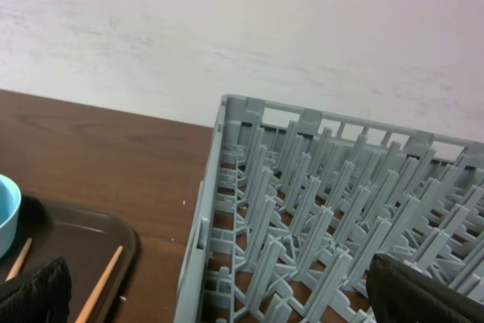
Which lateral direction should the chopstick at 86,310 be displaced in so that it is horizontally centred in the frame, the camera remaining stationary?
right

To steer the gripper toward the chopstick at 86,310, which vertical direction in the image is correct?
down

Does moving the gripper forward 0.057 m result in the fingertips stopping short of the chopstick at 86,310?
Yes.

